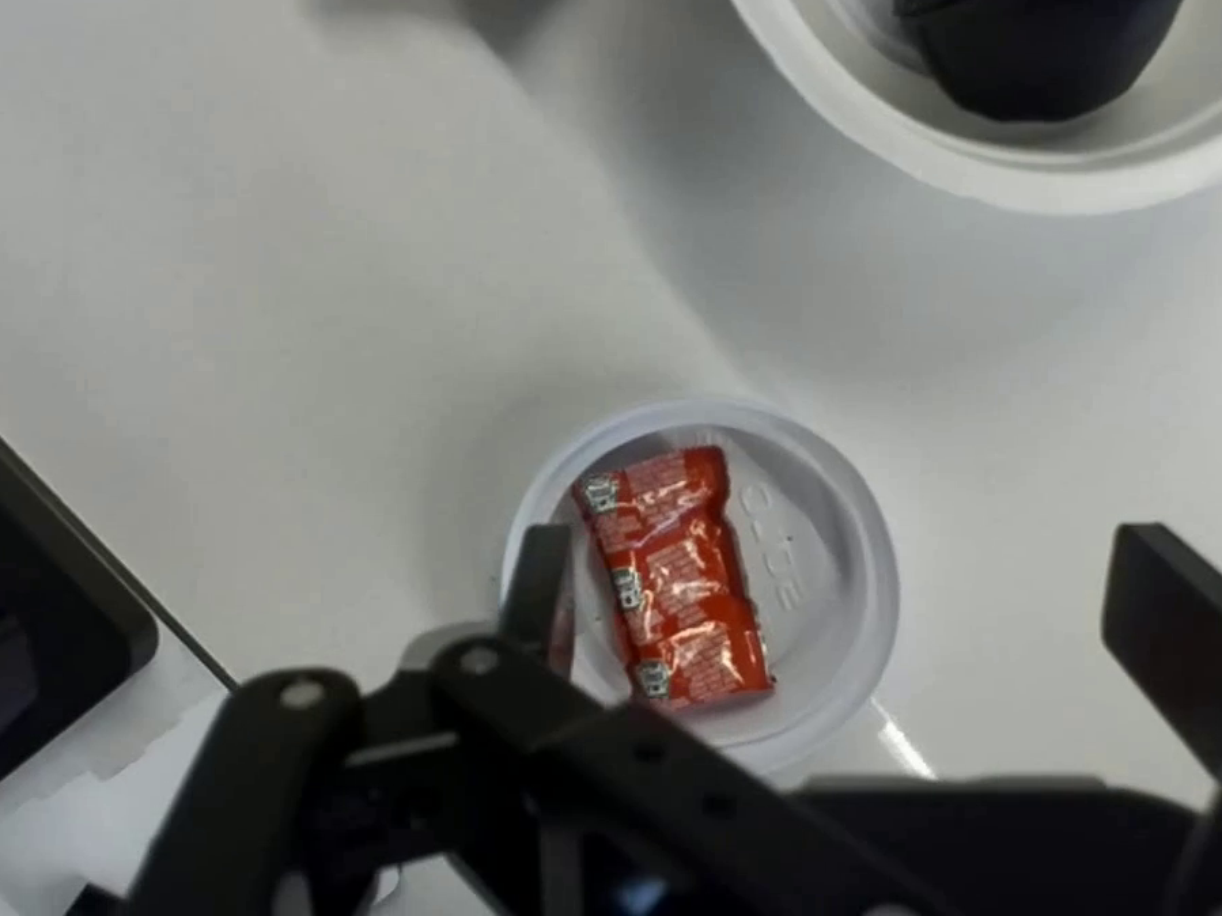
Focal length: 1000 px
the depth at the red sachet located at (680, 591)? 23.2 centimeters or so.
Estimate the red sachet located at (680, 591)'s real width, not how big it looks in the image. Roughly 3.2 centimeters.
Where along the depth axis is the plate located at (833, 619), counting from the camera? Roughly 24.0 centimeters.
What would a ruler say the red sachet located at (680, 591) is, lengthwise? Estimated 6.0 centimeters.
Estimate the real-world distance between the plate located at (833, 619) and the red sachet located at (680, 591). Estimated: 3.9 centimeters.
